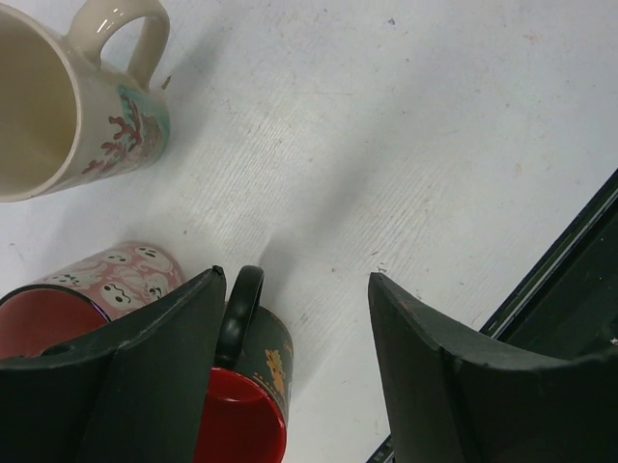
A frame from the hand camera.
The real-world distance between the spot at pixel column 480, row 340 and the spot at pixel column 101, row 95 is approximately 21.2 centimetres.
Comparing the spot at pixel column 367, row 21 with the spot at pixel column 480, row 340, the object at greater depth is the spot at pixel column 367, row 21.
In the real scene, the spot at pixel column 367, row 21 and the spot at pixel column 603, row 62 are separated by 18.7 centimetres, point to point.
